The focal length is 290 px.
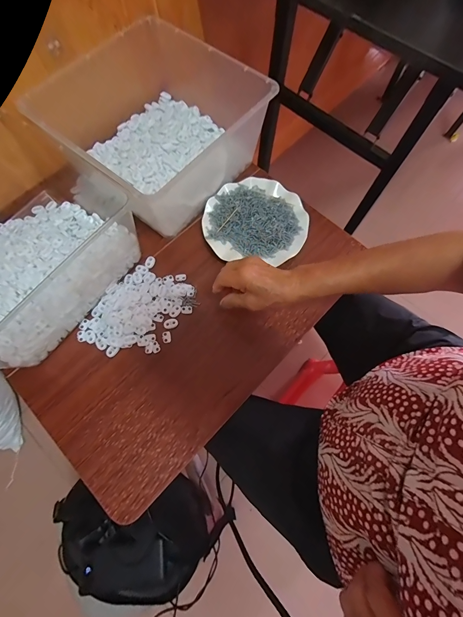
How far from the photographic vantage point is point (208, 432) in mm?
424

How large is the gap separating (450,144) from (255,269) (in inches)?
64.35

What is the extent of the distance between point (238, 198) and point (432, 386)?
41.5 centimetres

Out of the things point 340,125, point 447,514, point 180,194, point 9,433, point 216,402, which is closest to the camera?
point 447,514

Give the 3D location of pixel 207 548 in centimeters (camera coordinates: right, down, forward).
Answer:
(-4.8, 48.4, 57.9)

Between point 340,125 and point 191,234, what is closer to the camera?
point 191,234

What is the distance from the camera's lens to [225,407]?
1.421ft

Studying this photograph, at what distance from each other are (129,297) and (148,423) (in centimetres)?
19.8

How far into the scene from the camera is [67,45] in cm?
46.4

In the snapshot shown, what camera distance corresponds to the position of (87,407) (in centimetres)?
42.8

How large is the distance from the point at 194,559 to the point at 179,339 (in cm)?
44.0

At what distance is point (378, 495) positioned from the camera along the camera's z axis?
266mm

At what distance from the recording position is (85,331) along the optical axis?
0.47 metres

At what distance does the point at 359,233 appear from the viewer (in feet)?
6.83

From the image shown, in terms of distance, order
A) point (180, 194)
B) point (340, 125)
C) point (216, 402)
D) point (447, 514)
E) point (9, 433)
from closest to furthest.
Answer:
point (447, 514), point (216, 402), point (180, 194), point (340, 125), point (9, 433)

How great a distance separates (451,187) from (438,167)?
17.4 centimetres

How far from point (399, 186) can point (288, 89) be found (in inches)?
54.48

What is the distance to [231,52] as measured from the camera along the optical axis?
718 millimetres

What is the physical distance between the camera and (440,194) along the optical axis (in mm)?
1700

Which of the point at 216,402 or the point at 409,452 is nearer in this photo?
the point at 409,452

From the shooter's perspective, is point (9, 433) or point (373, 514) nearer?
point (373, 514)

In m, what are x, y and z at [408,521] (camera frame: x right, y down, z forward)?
(0.140, 0.169, 0.228)

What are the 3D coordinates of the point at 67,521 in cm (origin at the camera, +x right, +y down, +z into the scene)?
(-31.3, 40.6, 54.9)
